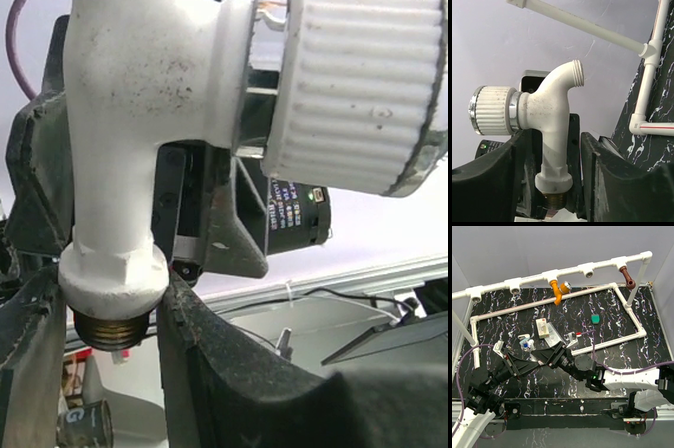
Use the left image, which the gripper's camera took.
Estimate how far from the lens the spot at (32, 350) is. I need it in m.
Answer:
Approximately 0.081 meters.
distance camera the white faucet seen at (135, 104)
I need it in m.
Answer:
Close to 0.093 meters.
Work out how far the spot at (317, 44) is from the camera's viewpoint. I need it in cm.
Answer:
Its depth is about 8.6 centimeters.
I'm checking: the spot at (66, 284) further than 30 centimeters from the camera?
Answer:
No
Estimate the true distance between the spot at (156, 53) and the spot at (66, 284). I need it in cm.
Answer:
I'd say 5.8 centimeters.
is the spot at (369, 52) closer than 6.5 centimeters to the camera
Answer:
No
